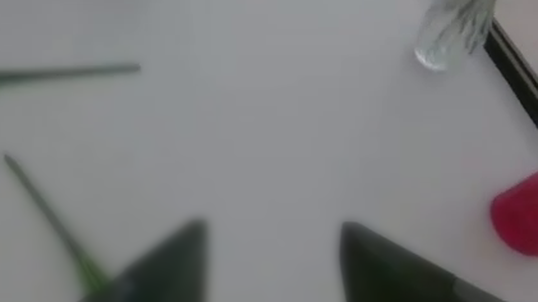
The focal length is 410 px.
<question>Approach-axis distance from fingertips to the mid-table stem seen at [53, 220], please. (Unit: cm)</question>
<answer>15.6</answer>
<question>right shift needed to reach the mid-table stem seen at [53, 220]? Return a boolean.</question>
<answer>False</answer>
